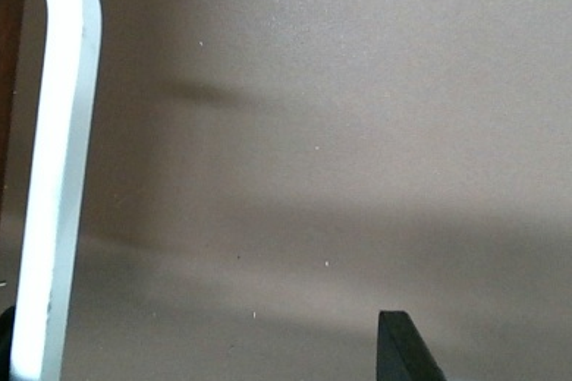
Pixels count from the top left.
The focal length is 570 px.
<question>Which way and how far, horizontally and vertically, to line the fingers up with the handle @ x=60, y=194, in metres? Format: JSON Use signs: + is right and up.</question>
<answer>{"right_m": -0.027, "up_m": 0.050}</answer>
